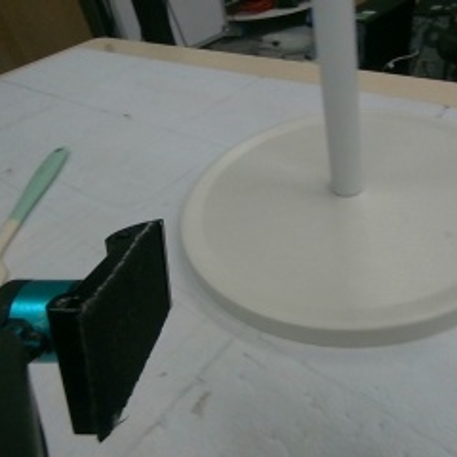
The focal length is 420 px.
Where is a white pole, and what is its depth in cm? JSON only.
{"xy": [336, 21], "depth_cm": 19.0}
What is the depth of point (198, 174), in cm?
31.2
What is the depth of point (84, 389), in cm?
6.7
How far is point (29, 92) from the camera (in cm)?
52.5
